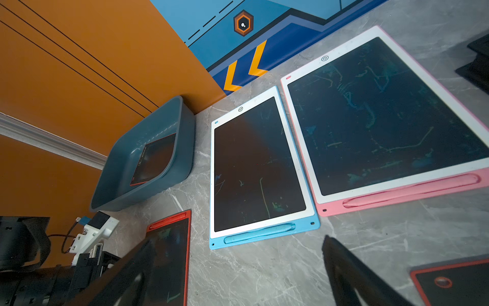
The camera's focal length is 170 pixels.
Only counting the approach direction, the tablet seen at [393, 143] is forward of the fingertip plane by 0.14 meters.
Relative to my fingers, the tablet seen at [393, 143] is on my right.
